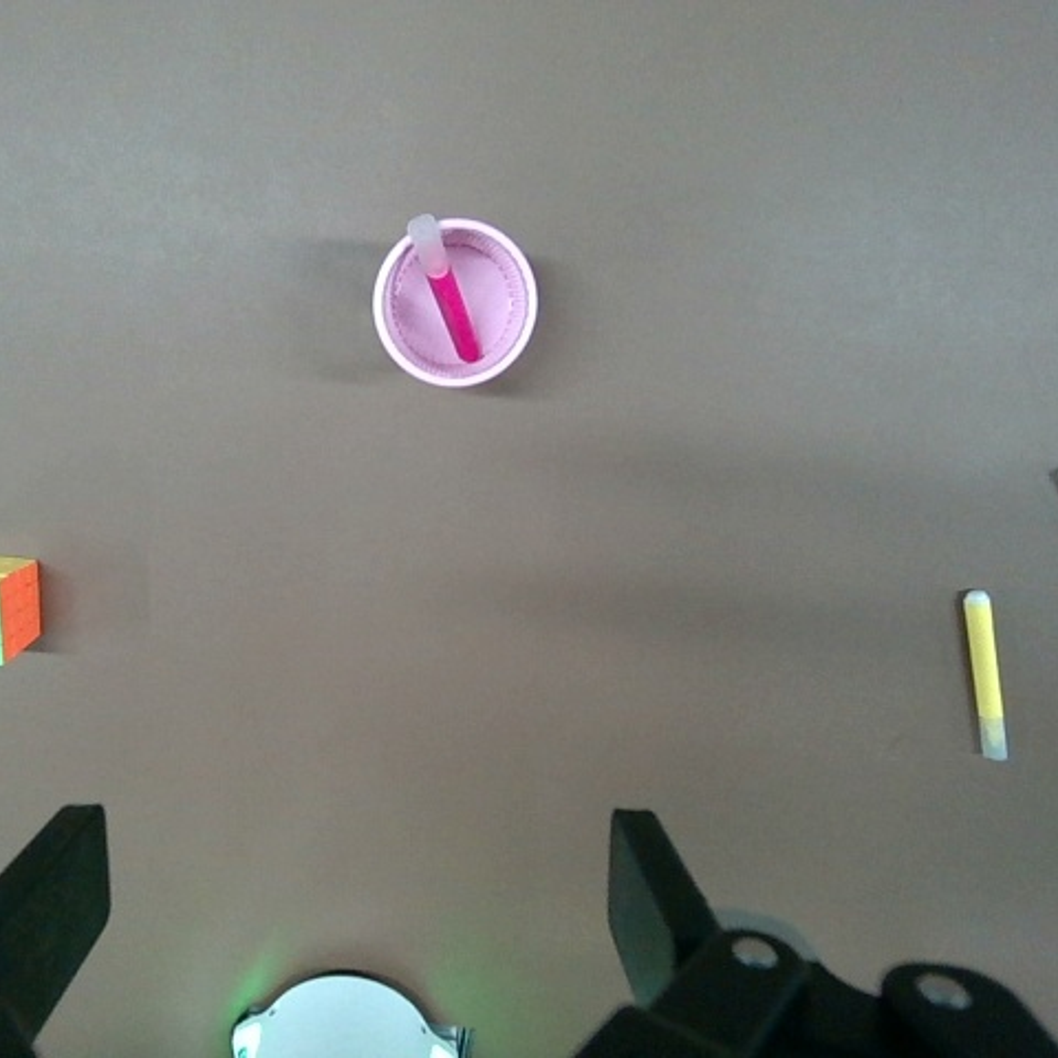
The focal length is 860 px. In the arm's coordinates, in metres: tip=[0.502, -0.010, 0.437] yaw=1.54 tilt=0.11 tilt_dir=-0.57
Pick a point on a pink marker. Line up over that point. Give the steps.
Pink marker: pixel (422, 230)
Where the gripper would land: (434, 511)
Error right in the image ~ 0.000 m
Error up in the image ~ 0.168 m
Image right, in the arm's axes = (cos(yaw), sin(yaw)) = (cos(1.54), sin(1.54)) = (0.031, 1.000)
Image up, in the arm's axes = (-sin(yaw), cos(yaw)) = (-1.000, 0.031)
Move = error right * image right + error up * image up = 0.000 * (0.031, 1.000) + 0.168 * (-1.000, 0.031) = (-0.168, 0.005) m
Goal = tip + move = (0.502, -0.010) + (-0.168, 0.005) = (0.334, -0.005) m
Distance to move = sqrt((-0.168)**2 + 0.005**2) = 0.168 m
Already lined up (within 0.02 m)? 0.168 >= 0.02, so no
